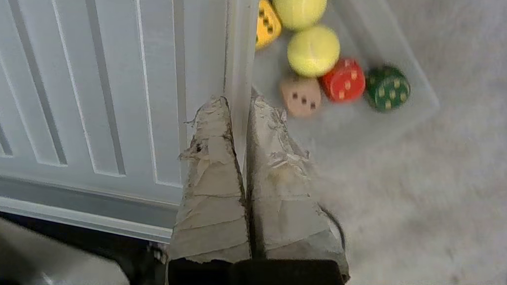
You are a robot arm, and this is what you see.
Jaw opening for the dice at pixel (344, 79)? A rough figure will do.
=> 2 inches
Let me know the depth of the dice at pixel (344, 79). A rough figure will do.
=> 16 inches
